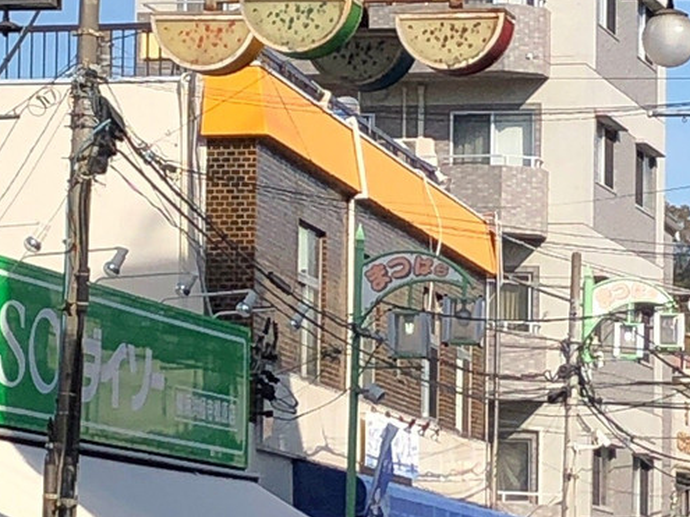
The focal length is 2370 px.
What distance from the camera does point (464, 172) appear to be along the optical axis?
50938mm

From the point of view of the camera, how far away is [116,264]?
28286mm

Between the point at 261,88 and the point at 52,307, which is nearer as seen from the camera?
the point at 52,307

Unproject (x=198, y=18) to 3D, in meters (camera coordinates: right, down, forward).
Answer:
(-1.03, -1.69, 16.83)

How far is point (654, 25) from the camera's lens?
1620 cm

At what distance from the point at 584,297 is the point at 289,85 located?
1298 cm

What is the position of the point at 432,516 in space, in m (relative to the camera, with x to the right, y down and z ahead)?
(1.34, 3.92, 35.93)

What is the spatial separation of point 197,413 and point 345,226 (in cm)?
785

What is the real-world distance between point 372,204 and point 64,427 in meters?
15.3

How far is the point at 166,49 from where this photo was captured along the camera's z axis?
17021 millimetres

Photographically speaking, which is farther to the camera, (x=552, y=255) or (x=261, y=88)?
(x=552, y=255)

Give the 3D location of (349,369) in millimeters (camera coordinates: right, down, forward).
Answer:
(62, 1649, 35027)

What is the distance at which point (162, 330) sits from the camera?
27.5 metres

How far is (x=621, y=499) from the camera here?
5580 centimetres

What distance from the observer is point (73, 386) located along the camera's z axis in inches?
871

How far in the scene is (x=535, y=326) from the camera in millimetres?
50319

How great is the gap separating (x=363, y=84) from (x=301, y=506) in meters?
16.3

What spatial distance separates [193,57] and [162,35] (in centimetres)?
28

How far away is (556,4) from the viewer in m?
51.7

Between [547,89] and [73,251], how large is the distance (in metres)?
30.5

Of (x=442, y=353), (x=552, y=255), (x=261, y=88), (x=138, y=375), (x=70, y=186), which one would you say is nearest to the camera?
(x=70, y=186)

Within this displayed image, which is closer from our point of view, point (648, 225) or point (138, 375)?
point (138, 375)

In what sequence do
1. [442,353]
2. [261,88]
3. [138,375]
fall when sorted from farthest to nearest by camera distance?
[442,353], [261,88], [138,375]
